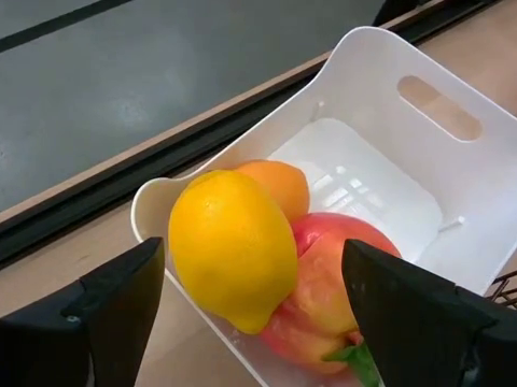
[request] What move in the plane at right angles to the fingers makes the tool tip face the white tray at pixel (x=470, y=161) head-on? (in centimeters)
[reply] 15.3 cm to the right and 0.2 cm up
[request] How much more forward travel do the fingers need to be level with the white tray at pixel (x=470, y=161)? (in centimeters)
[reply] About 12.0 cm
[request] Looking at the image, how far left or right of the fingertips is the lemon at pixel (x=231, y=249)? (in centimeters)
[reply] 0.4 cm to the left
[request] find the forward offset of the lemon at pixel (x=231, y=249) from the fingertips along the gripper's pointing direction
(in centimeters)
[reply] About 2.0 cm
